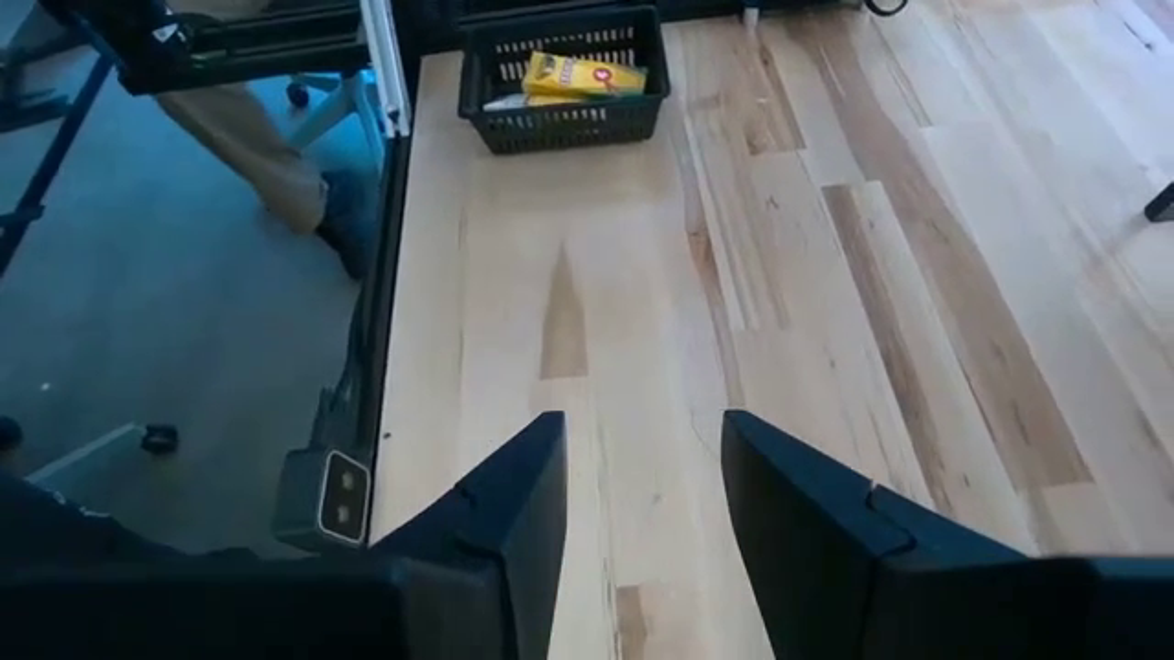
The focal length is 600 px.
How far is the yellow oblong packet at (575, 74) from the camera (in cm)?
48.2
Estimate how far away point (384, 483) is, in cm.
35.6
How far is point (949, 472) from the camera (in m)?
0.329
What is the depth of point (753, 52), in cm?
52.1
